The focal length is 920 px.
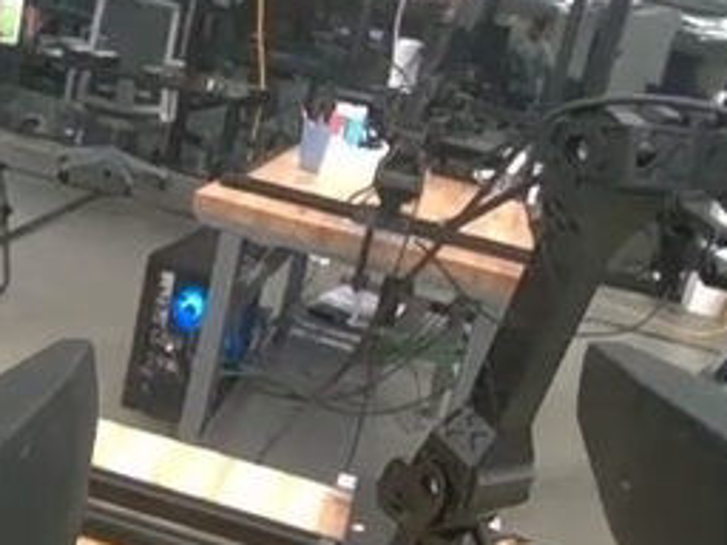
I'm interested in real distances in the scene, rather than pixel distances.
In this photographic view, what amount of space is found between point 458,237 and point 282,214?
1.325 ft

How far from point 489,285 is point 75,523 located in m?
1.838

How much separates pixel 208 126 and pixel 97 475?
4058 mm

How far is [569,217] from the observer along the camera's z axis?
604 mm

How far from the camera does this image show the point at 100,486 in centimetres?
78.5

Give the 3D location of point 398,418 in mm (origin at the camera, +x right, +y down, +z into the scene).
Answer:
(95, 423, 2749)

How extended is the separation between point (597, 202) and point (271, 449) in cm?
191.3

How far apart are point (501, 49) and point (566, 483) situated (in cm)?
232.0

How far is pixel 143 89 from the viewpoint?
461.4 cm

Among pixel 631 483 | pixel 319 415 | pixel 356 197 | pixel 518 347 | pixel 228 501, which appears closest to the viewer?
pixel 631 483

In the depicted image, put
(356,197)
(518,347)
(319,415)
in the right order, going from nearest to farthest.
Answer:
(518,347), (356,197), (319,415)

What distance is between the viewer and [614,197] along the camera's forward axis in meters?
0.588

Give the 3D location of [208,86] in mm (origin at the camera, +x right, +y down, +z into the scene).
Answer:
(-793, -947, 4578)

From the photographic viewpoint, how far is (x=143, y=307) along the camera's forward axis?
2.657 meters

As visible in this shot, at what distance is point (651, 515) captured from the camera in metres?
0.097

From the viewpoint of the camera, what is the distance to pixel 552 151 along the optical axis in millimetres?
599

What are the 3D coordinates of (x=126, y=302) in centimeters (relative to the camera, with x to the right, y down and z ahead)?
(-94.5, 11.6, 358.9)

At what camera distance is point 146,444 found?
2.922ft

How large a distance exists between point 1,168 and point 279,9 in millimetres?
1977

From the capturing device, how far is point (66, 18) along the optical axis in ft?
15.228

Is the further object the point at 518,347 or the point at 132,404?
the point at 132,404

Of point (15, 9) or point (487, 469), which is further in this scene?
point (15, 9)

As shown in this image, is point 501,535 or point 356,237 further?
point 356,237
